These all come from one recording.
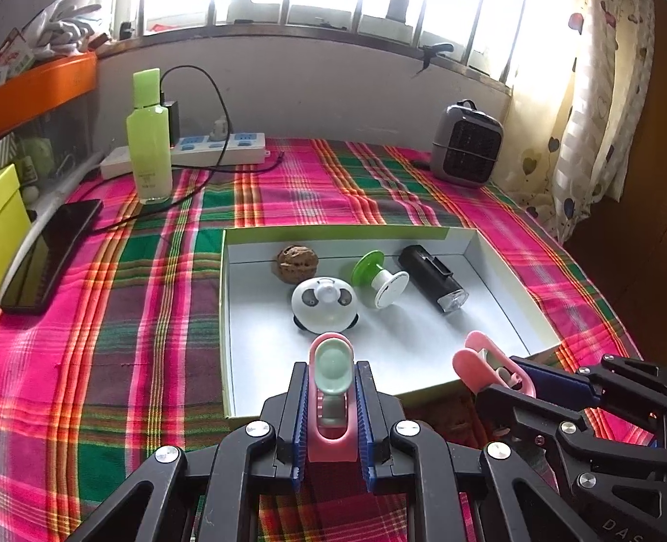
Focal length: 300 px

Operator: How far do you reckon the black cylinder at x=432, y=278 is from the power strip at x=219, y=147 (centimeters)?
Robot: 32.6 centimetres
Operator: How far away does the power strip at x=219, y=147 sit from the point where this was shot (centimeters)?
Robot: 36.8 centimetres
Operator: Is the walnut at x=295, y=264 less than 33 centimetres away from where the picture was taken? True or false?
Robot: true
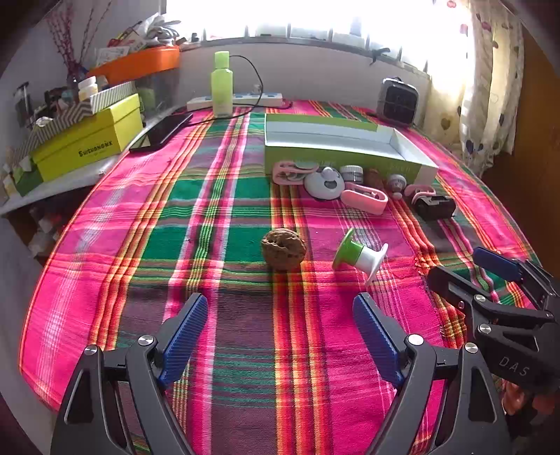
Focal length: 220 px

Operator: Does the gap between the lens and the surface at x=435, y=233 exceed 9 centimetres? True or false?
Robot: true
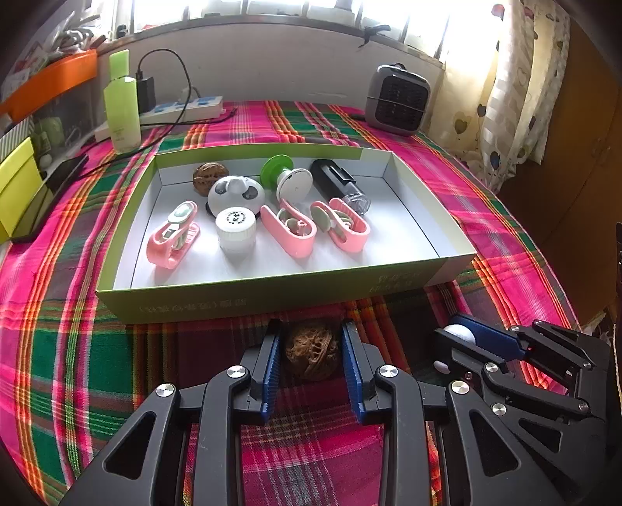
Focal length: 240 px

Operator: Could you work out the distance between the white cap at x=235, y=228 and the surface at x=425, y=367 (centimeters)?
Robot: 14.6 centimetres
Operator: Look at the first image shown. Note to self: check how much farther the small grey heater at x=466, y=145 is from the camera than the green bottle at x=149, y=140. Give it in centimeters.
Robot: 16.5 centimetres
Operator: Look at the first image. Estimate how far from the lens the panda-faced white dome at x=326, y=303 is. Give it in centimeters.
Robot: 19.6 centimetres
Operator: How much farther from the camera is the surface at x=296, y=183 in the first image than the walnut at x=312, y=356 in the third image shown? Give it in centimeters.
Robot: 25.9 centimetres
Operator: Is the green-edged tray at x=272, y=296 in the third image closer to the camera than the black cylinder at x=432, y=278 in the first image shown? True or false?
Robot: true
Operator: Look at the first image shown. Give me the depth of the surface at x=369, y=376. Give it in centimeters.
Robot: 10.4 centimetres
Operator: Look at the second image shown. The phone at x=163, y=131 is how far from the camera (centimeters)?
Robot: 32.4 centimetres
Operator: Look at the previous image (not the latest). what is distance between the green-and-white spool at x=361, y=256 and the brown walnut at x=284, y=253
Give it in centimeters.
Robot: 5.2 centimetres
